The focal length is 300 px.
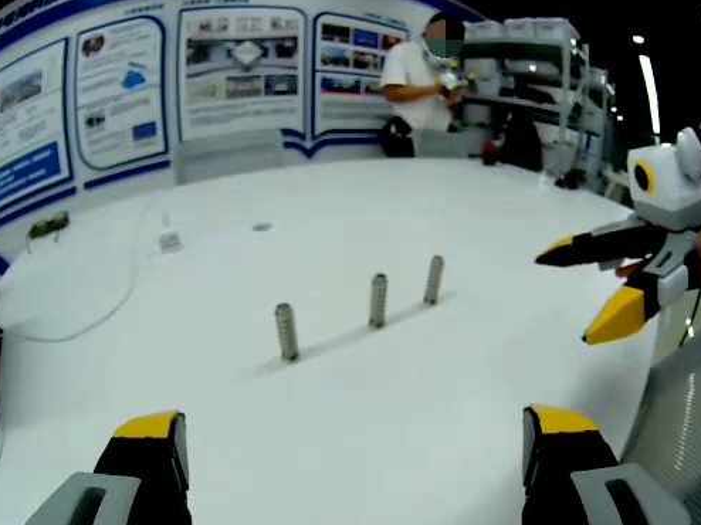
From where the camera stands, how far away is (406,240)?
19.65 inches

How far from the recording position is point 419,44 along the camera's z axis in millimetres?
1308

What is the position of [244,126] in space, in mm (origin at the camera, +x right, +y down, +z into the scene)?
(-773, -1001, 1957)

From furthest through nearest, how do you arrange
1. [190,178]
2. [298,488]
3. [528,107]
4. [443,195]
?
[528,107] > [190,178] > [443,195] > [298,488]

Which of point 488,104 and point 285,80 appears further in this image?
point 488,104

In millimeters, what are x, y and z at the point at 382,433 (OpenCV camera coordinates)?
(23, 124, 193)

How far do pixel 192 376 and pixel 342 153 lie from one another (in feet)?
8.183

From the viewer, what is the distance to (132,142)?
154.7cm

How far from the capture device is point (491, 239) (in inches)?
20.53

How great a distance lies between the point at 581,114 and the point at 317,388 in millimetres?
3348

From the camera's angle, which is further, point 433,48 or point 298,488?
point 433,48

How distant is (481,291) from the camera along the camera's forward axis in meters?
0.361

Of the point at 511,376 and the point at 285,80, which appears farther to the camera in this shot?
the point at 285,80

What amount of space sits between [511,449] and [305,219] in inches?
20.26

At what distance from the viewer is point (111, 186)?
158.4 centimetres

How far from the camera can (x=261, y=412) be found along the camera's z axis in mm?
205

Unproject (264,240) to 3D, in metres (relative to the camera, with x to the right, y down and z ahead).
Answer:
(-0.143, -0.037, 0.489)

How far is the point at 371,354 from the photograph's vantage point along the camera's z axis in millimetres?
267

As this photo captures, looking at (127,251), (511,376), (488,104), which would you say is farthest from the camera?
(488,104)

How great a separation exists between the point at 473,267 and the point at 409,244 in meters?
0.112

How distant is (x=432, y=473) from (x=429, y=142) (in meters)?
1.587

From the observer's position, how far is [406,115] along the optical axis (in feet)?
4.882

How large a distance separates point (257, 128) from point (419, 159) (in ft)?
4.260
